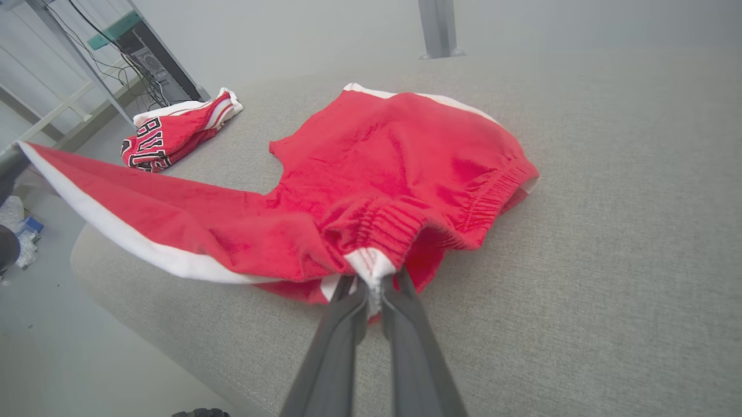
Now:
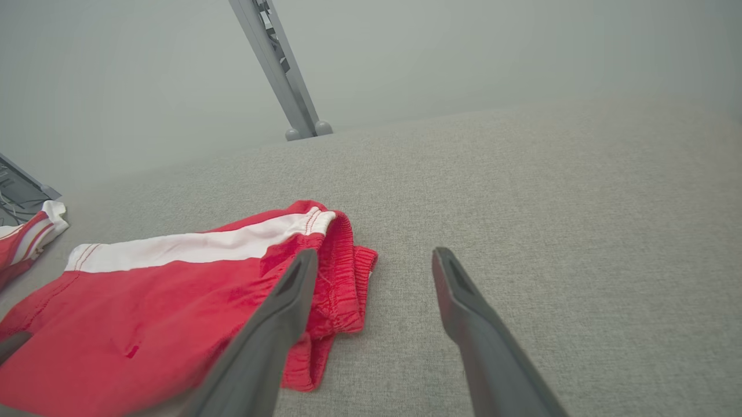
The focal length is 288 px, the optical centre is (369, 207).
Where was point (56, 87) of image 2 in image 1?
out of view
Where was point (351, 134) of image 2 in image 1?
[510, 52]
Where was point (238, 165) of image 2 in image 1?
[391, 72]
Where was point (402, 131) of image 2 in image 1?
[571, 53]
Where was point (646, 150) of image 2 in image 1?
out of view
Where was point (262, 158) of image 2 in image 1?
[414, 68]
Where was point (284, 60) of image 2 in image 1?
out of view
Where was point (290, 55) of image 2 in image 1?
out of view
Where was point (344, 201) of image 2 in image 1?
[508, 108]
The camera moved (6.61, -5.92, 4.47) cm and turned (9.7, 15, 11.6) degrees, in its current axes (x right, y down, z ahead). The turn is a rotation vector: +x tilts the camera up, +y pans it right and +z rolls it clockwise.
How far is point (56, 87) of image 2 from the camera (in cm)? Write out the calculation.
Match in image 1: out of view, so can't triangulate
Estimated depth ≈ 63.8 cm
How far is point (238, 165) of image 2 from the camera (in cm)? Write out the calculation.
Match in image 1: (391, 72)
Lens distortion: small
Without the rotation = (391, 72) rotated by (-9.7, -15, -11.6) degrees = (294, 131)
Parallax in x = 294 − 238 = 56 px
Pixels from centre = 294 − 369 = -75 px
Depth = (focal length × move right − pixels from centre × move ahead) / parallax = (288 × 6.61 − (-75) × 4.47) / 56 = (1903.68 − (-335.25)) / 56 = 2238.93 / 56 = 40.0 cm
